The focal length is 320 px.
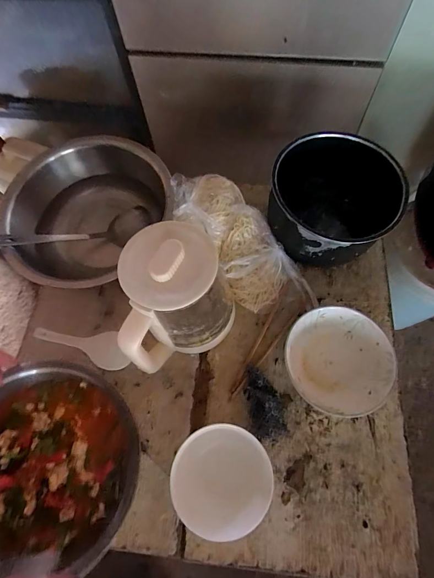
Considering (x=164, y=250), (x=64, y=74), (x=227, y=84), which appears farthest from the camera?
(x=64, y=74)

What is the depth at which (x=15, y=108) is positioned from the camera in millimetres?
1051

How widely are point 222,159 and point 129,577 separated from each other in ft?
4.231

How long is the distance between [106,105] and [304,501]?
3.723 feet

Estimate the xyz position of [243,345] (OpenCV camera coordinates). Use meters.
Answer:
(0.048, 0.104, 0.583)

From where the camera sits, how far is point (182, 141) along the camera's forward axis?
1124 mm

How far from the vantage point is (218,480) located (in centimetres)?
45.2

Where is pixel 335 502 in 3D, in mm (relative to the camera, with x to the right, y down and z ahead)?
(179, 323, 481)

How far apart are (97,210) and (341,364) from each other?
0.602 metres

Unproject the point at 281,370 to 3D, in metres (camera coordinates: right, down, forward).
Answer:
(0.114, 0.143, 0.559)

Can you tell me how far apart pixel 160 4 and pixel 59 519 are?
43.41 inches

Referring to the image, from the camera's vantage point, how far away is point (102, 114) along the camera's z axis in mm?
1023

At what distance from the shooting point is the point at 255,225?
620mm

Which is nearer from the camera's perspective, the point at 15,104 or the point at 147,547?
the point at 147,547

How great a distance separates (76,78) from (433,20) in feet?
4.208

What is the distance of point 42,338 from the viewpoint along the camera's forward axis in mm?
603

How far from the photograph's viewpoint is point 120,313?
0.638 meters

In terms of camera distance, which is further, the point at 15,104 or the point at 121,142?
the point at 15,104

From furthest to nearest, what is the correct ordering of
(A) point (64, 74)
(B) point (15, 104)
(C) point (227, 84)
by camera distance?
(B) point (15, 104)
(A) point (64, 74)
(C) point (227, 84)

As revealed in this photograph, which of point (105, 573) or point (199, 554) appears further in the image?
point (105, 573)

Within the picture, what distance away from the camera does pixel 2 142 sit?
3.296ft

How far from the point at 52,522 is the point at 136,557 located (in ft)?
2.106

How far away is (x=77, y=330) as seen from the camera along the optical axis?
2.018ft
